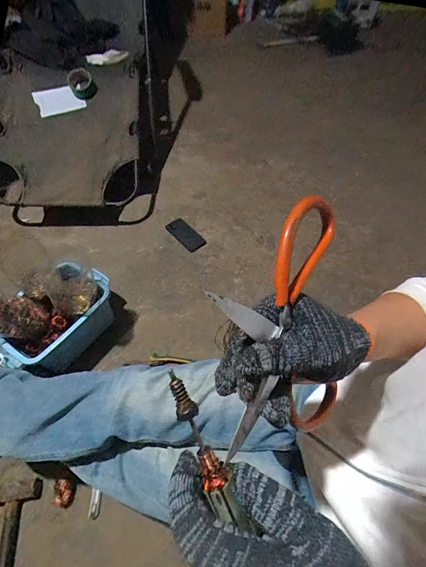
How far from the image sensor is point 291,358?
19.6 cm

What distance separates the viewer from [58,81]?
937 millimetres

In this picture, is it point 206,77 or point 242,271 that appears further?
point 206,77

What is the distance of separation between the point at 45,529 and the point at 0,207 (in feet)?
3.017

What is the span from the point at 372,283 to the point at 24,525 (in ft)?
3.730

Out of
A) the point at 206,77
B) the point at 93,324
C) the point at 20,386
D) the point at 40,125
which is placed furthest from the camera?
the point at 206,77

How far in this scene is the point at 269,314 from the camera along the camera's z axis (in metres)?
0.218

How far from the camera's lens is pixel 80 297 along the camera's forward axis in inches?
28.63

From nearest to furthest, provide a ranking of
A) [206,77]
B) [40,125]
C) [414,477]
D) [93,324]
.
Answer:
[414,477] < [93,324] < [40,125] < [206,77]

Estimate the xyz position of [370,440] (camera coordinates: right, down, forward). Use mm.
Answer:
(172, 172, 327)

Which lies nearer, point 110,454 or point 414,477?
point 414,477

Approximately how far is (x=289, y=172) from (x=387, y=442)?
1.133 metres

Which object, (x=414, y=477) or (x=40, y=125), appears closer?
(x=414, y=477)

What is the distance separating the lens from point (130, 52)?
948 millimetres

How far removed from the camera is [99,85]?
1.003m

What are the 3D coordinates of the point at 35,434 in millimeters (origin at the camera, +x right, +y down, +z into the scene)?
(-337, 286, 568)

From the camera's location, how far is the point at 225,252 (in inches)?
41.26

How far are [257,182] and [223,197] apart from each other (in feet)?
0.533

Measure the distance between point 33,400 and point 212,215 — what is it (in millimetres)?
800

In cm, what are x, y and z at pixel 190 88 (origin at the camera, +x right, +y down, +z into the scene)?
(-9.5, -81.6, 124.9)

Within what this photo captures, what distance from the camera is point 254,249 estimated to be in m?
1.076

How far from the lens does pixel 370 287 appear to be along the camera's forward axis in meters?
1.007

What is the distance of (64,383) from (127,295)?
37.7 centimetres
